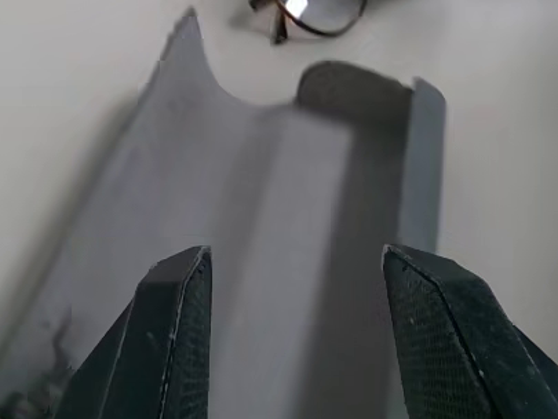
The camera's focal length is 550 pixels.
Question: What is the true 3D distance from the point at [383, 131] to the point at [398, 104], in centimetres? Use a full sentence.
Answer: The straight-line distance between the point at [383, 131] and the point at [398, 104] is 1.4 cm.

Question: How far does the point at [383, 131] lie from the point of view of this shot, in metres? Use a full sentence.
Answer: In this image, the depth of the point at [383, 131] is roughly 0.228 m.

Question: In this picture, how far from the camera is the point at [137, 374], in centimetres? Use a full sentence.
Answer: Seen from the camera, the point at [137, 374] lies at a depth of 6.5 cm.

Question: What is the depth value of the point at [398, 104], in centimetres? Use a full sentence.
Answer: Seen from the camera, the point at [398, 104] lies at a depth of 21.9 cm.

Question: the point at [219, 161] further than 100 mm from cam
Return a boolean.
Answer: true

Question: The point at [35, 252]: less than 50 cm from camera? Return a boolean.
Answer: true

